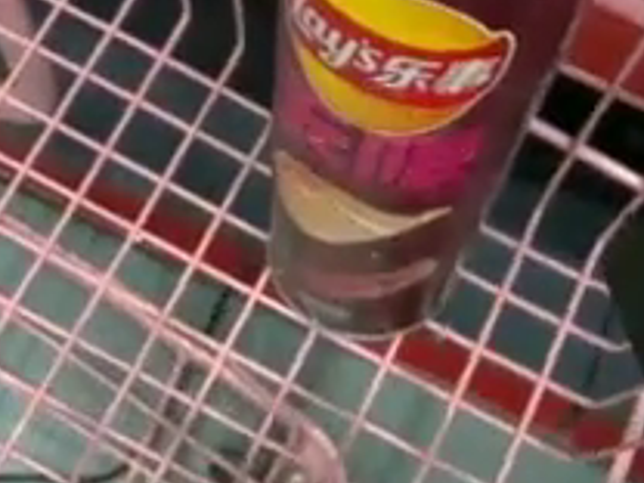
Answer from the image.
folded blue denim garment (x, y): not found
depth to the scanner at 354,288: not in frame
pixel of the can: 444,26
